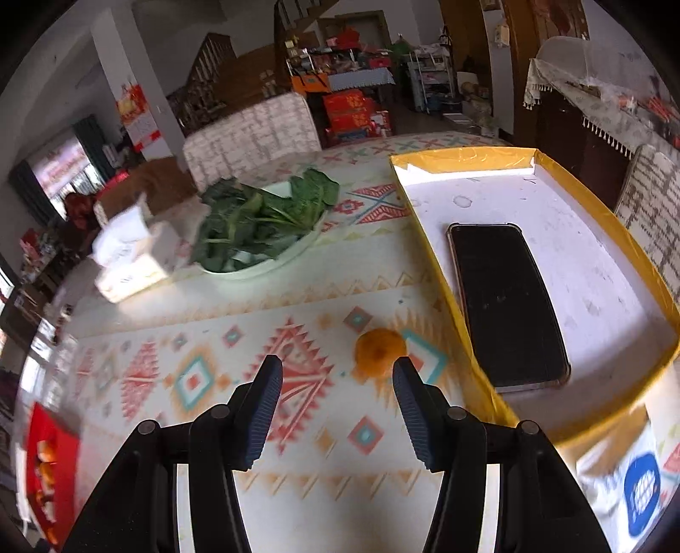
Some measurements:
Q1. Now determine: point [340, 72] or point [552, 278], which is farther from the camera? Return JSON.
A1. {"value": "point [340, 72]"}

Q2. Camera distance of point [504, 366] (centimeters)? Return JSON.
A2. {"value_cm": 13.5}

Q3. In terms of distance to the camera, which is greater: point [253, 415] or point [131, 388]? Return JSON.
A3. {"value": "point [131, 388]"}

Q4. What's the additional depth of point [483, 91] compared with point [490, 474] (centimeters)? Return JSON.
A4. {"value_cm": 180.7}

